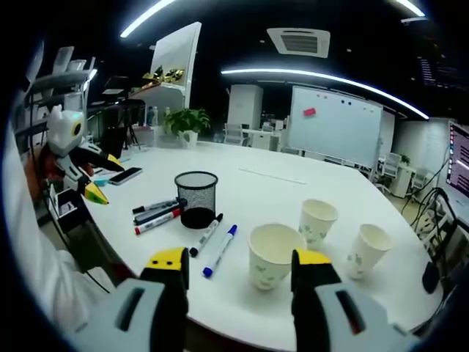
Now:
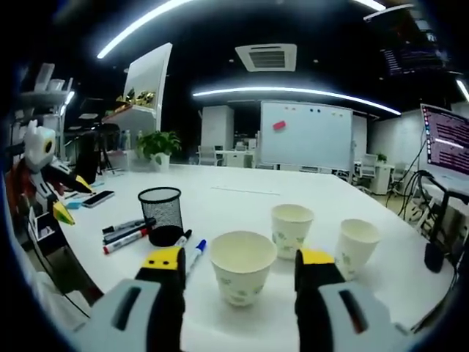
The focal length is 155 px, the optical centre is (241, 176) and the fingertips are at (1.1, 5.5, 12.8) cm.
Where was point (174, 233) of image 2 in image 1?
[206, 216]
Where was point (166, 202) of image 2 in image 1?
[203, 189]
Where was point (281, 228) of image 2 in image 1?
[308, 222]
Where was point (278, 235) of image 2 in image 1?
[304, 228]
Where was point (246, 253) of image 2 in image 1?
[277, 243]
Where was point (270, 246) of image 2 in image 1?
[299, 238]
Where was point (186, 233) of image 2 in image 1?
[218, 217]
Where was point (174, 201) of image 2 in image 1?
[211, 188]
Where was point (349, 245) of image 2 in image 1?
[363, 247]
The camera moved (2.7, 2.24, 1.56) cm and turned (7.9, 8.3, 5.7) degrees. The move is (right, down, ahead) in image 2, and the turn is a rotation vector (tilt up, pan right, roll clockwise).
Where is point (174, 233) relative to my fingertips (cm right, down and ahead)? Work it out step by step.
Same point in image 1: (206, 216)
Lens distortion: too large to triangulate
Estimated depth ≈ 25.9 cm
Right of the camera ≈ -12.8 cm
Down from the camera ≈ 10.9 cm
From the fingertips = (right, down, depth) - fingertips = (-12.8, 10.9, 25.9) - (1.1, 5.5, 12.8) = (-13.9, 5.4, 13.1) cm
Between the fingers? no
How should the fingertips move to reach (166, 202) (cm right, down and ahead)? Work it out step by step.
Same point in image 1: (203, 189)
Lens distortion: too large to triangulate
Estimated depth ≈ 23.8 cm
Right of the camera ≈ -12.7 cm
Down from the camera ≈ 4.5 cm
From the fingertips = (right, down, depth) - fingertips = (-12.7, 4.5, 23.8) - (1.1, 5.5, 12.8) = (-13.8, -1.0, 11.0) cm
Between the fingers? no
